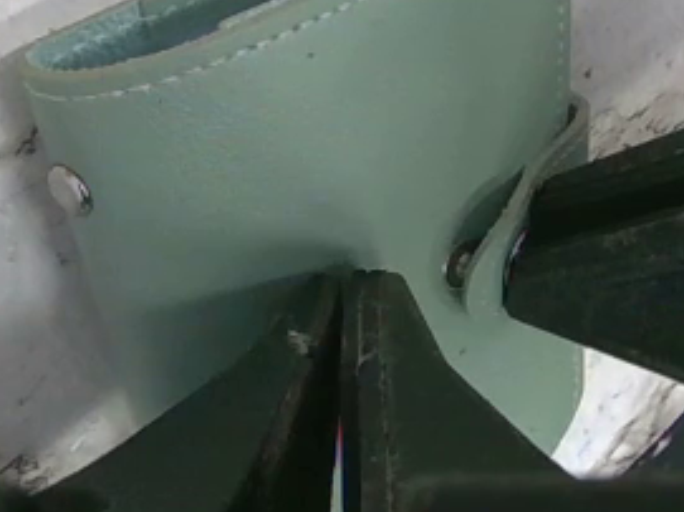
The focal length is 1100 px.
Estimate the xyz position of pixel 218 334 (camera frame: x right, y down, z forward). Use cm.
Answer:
(-1.5, 1.0, 14.1)

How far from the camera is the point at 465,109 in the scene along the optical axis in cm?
14.9

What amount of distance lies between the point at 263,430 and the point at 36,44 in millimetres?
59

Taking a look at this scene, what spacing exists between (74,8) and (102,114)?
0.054 feet

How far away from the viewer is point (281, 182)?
134 mm

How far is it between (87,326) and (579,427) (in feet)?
0.42

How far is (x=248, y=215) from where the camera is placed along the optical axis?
13.4 cm

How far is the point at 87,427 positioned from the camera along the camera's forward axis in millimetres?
154

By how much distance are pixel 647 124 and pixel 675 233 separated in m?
0.07

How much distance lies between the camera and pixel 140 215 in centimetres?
12.8

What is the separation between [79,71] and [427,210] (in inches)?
2.14

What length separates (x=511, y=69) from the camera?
0.498 ft

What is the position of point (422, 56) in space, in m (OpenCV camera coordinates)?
(0.011, -0.026, 0.140)

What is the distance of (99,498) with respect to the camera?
0.08m

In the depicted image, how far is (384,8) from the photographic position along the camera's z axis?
13.2cm

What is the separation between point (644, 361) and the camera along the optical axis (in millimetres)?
160

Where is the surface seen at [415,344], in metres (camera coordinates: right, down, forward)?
(0.008, 0.009, 0.114)
